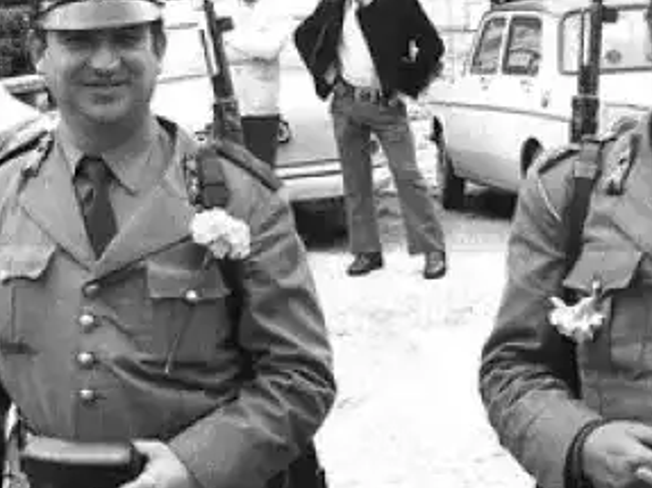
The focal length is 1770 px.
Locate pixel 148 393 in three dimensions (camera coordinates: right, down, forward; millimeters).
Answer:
(-326, 276, 3235)

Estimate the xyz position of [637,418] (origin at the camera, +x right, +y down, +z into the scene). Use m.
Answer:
(0.51, 0.29, 2.96)

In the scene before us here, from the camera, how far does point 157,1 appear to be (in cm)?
351

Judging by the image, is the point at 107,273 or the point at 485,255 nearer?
the point at 107,273

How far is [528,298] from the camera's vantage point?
3.10m

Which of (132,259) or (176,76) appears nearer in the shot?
(132,259)

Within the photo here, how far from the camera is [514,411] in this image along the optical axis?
3.05 meters

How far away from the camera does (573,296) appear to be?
308 centimetres

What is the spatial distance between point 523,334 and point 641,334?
9.1 inches

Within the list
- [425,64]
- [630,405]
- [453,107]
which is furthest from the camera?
[453,107]

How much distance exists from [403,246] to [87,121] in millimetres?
8483

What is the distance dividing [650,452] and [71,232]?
1.16 m

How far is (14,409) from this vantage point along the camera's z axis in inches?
139

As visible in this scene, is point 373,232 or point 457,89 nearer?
point 373,232

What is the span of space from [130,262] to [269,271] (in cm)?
26

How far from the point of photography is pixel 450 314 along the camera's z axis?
31.3 ft

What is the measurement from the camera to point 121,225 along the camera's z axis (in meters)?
3.31

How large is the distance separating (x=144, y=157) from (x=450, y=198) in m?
10.0

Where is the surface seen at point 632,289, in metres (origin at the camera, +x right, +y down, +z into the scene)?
(0.51, 0.08, 2.97)

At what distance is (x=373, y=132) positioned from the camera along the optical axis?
1061 cm

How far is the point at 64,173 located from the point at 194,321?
395 millimetres

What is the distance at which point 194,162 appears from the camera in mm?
3379

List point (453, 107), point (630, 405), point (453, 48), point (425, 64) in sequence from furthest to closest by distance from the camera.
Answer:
point (453, 48) > point (453, 107) > point (425, 64) > point (630, 405)
